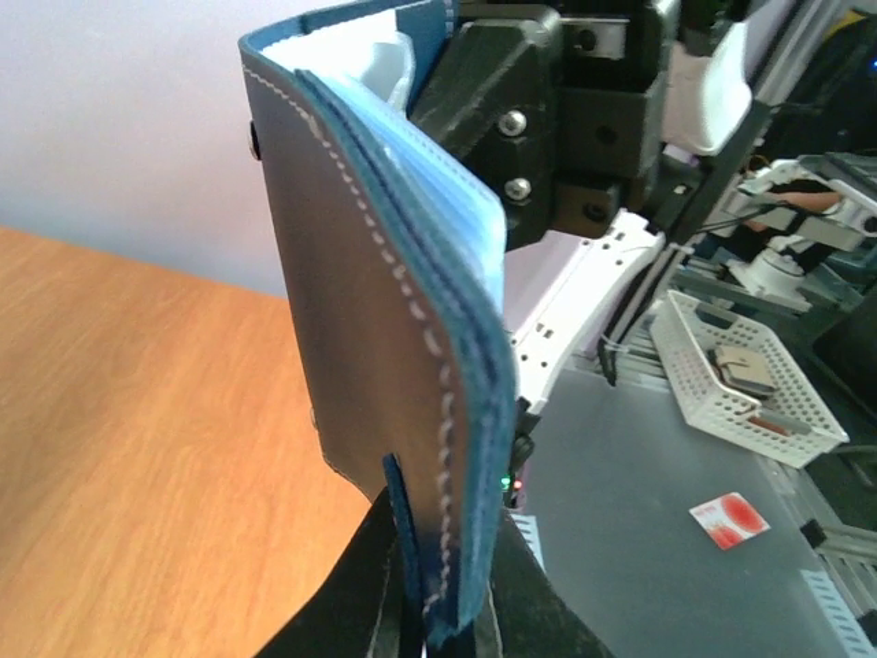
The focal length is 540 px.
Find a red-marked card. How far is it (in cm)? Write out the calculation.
Pixel: (729, 520)
Endpoints: (719, 498), (741, 542)
Size in the image = √((741 − 719)² + (542 − 498)²) = 49 px
Physical size ≈ 5.6 cm
Distance = focal length × physical size ÷ size in the image = 540 × 5.6 ÷ 49 = 61.7 cm
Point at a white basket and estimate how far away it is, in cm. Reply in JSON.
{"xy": [796, 431], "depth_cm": 74.1}
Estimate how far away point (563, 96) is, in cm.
14.7
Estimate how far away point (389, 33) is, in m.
0.121
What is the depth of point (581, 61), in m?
0.142
